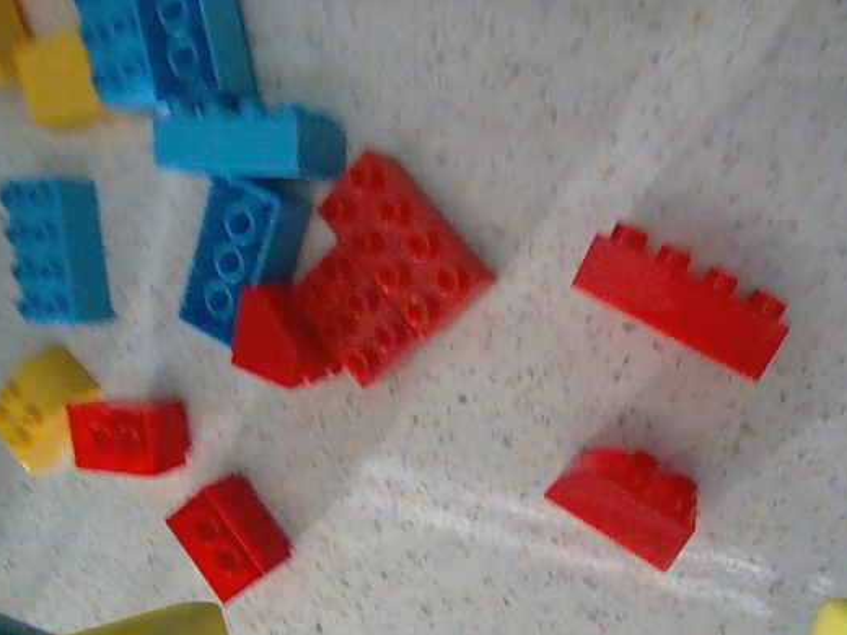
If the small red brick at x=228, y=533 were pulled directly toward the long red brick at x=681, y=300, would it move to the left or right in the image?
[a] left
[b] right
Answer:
[b] right
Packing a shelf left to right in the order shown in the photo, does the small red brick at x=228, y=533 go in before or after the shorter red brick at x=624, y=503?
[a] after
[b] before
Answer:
[b] before
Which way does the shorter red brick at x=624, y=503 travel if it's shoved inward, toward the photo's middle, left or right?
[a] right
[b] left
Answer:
[b] left
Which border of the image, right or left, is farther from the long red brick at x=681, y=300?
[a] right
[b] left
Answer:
[b] left
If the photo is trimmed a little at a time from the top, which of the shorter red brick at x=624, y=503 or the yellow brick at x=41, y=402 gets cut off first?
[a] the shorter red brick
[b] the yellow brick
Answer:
[b] the yellow brick
